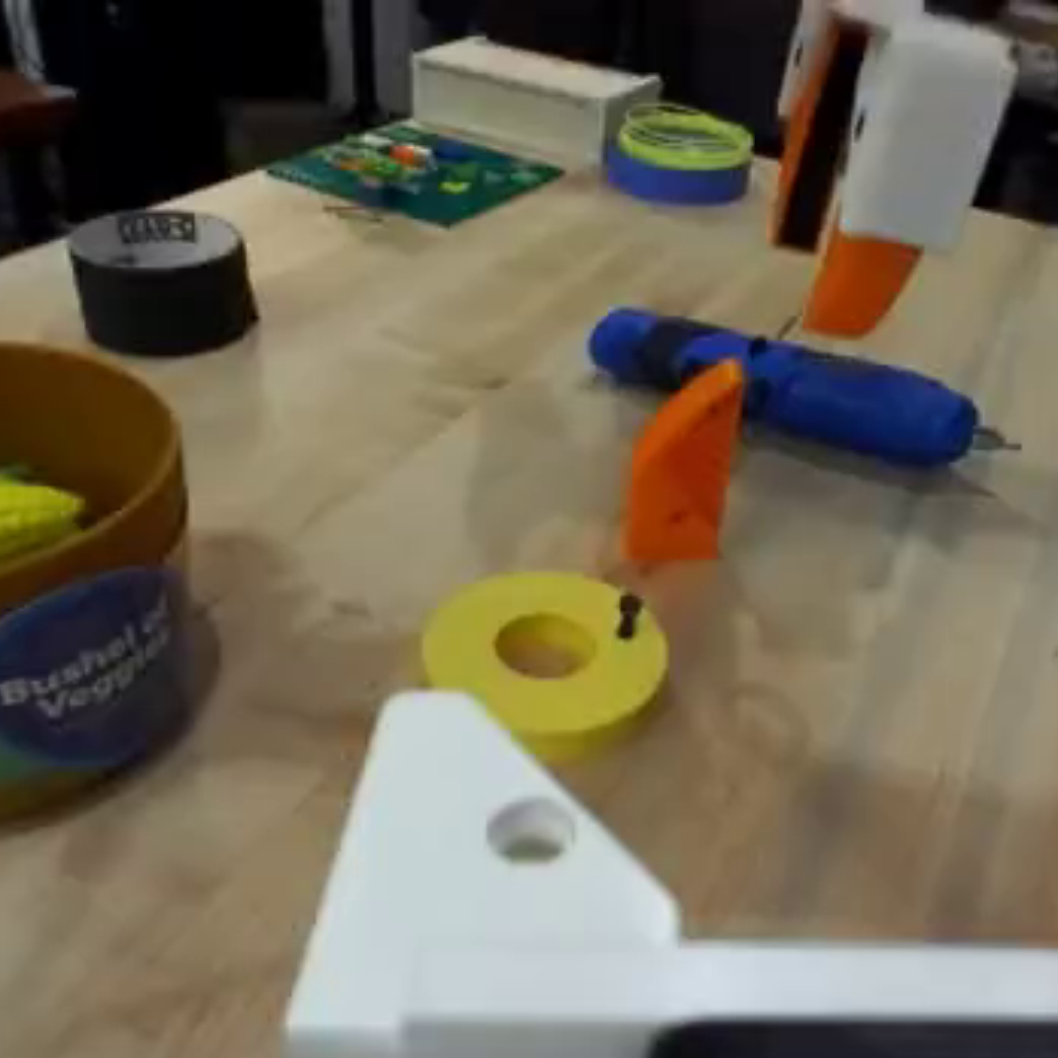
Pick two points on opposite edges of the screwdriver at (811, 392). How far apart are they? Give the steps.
True span ≈ 23.3 cm
Opposite edges: (595, 332), (1014, 448)
Span in pixels = √((1014 − 595)² + (448 − 332)²) = 435 px
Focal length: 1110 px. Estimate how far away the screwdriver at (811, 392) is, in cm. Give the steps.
Depth = focal length × true span ÷ span in pixels = 1110 × 23.3 ÷ 435 = 59.5 cm
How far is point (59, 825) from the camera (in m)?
0.333
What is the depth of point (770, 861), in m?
0.352
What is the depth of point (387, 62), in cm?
271.4
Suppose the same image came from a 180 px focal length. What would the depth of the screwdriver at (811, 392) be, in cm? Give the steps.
Depth = focal length × true span ÷ span in pixels = 180 × 23.3 ÷ 435 = 9.6 cm
